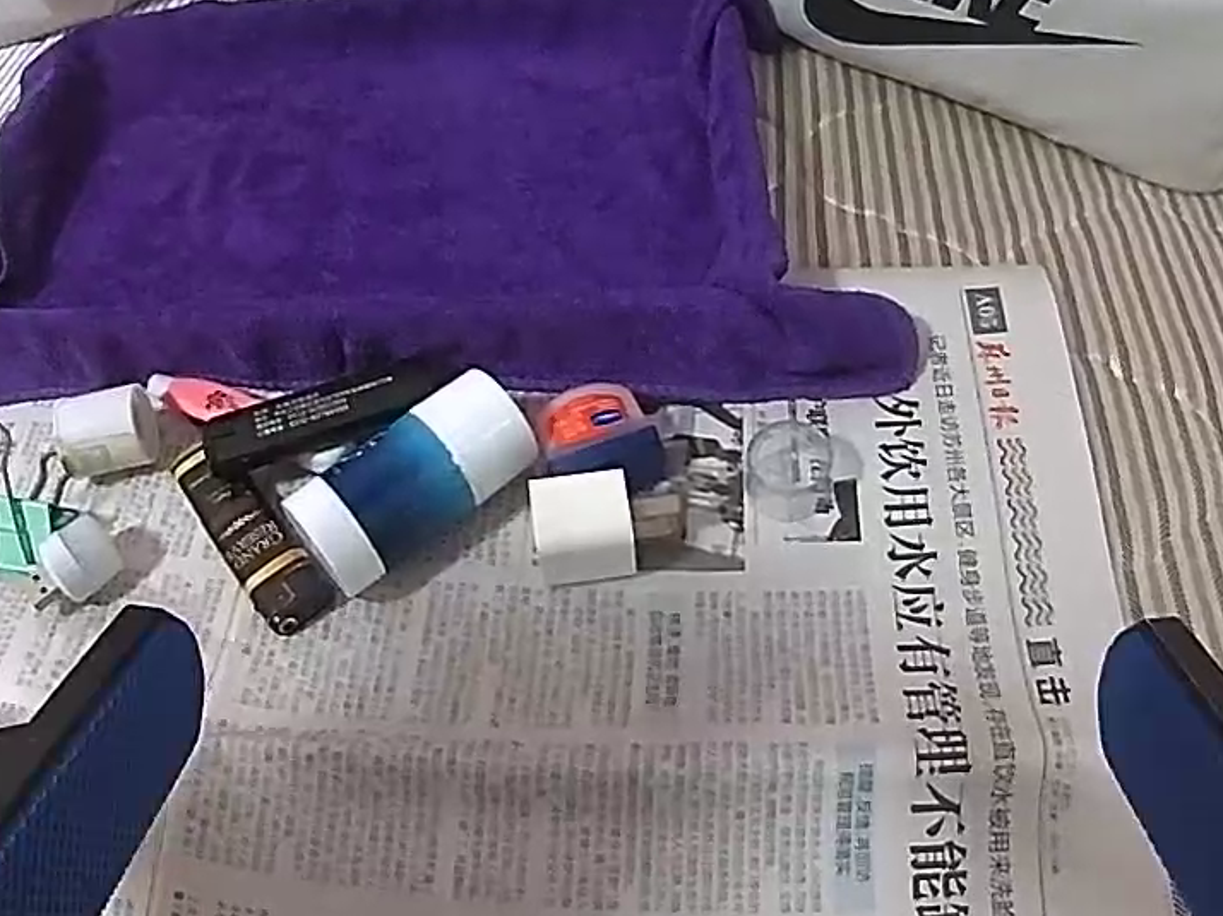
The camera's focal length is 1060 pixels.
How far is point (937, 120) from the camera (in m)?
0.46
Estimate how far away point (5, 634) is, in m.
0.29
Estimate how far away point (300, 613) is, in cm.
29.7
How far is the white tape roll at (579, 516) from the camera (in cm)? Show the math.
Actual span: about 3.2 cm
Edges: (575, 475), (590, 582)
Span in pixels = sqrt((590 - 575)^2 + (582 - 475)^2) = 108 px
Distance from the camera = focal length * actual span / span in pixels = 1060 * 3.2 / 108 = 31.4 cm
